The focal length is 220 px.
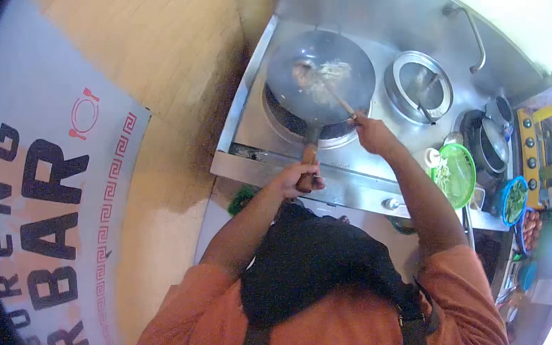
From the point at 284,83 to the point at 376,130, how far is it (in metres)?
0.359

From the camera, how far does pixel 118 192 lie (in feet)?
1.712

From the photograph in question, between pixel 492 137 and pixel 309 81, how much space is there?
31.66 inches

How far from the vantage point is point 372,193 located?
27.96 inches

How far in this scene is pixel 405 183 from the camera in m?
0.354

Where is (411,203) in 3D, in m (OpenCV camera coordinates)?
(0.247, 0.062, 0.336)

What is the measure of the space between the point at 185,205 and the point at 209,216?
356 millimetres

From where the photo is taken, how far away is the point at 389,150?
37.8cm

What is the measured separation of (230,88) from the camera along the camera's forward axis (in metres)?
1.062

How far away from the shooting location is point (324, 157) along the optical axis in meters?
0.686

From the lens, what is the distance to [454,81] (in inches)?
25.97

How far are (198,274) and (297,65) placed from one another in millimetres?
643

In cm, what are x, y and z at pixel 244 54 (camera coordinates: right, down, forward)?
(-18.6, -64.5, 104.6)

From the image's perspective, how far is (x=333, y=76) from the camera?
66.3 cm

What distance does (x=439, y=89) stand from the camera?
65.8 cm

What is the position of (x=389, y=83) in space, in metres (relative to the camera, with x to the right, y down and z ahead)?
(0.445, -0.351, 0.712)
